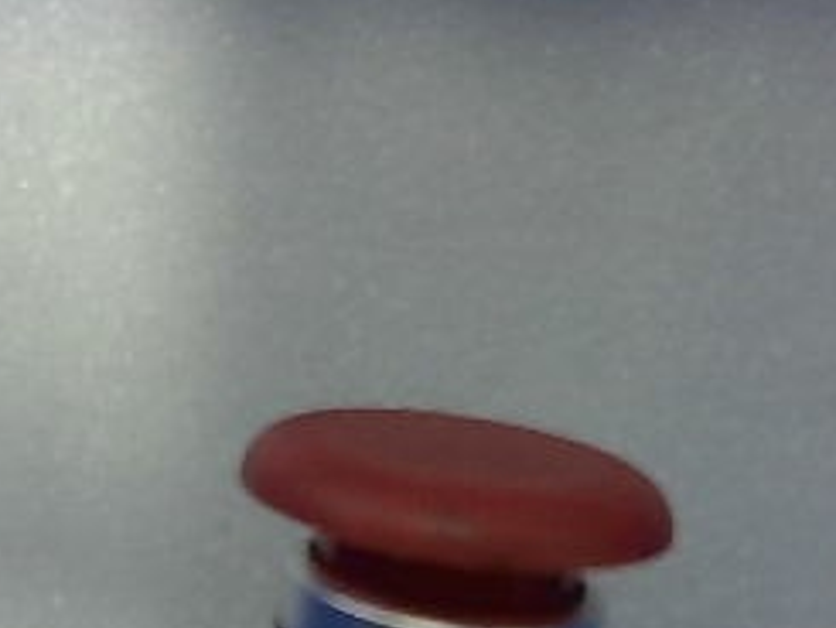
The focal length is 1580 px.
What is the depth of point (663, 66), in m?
0.212
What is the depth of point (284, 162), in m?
0.216
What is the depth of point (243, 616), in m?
0.212
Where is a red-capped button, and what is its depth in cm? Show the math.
Location: (404, 489)
Edge pixels: (253, 492), (663, 499)
Size in the image = √((663 − 253)² + (499 − 492)²) = 410 px
Real size ≈ 4.0 cm
Distance from the camera = focal length × real size / size in the image = 1580 × 4.0 / 410 = 15.4 cm
